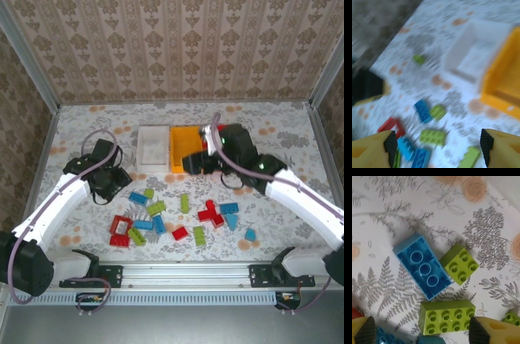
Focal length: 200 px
Which object lies further away from the lens, the long blue brick at [423, 267] or pixel [404, 334]?
pixel [404, 334]

Is pixel [462, 329] set back farther from the camera than pixel [430, 177]? Write 1 for yes and 0 for no.
1

Depth check: which is nearer the camera, pixel [443, 301] or pixel [499, 335]?
pixel [499, 335]

